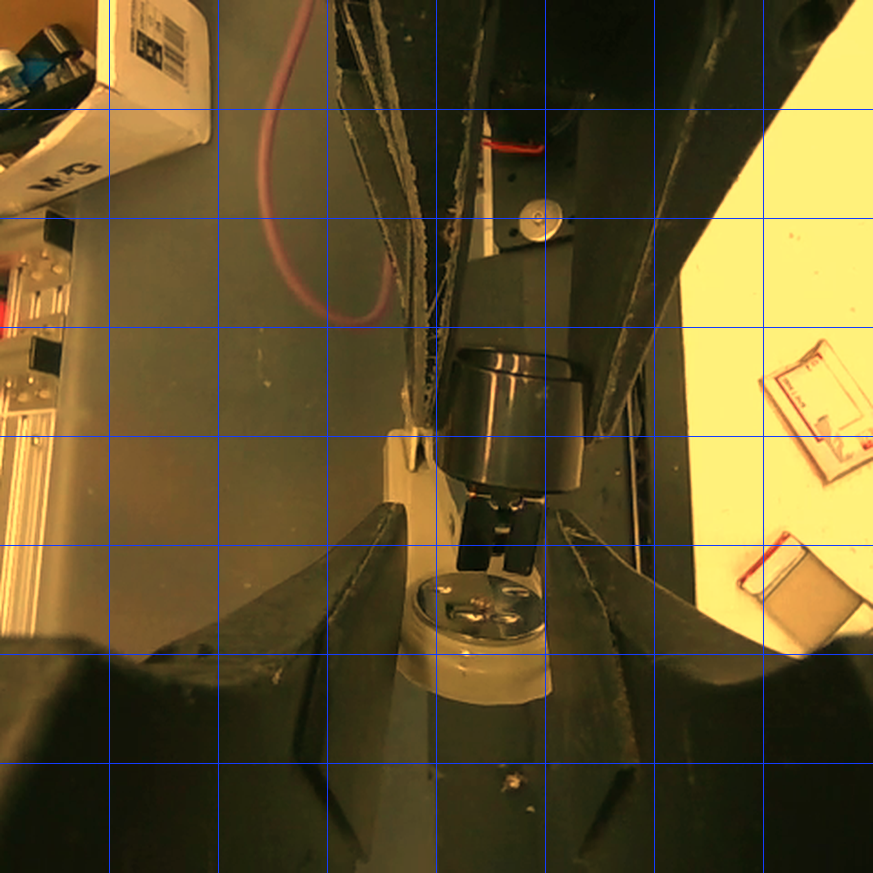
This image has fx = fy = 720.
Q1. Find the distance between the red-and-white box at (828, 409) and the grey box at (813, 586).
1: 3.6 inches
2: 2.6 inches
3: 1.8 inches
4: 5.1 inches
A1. 1: 3.6 inches

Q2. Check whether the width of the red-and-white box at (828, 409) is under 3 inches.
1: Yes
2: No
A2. 1: Yes

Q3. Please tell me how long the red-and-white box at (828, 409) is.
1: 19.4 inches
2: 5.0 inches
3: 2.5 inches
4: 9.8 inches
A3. 3: 2.5 inches

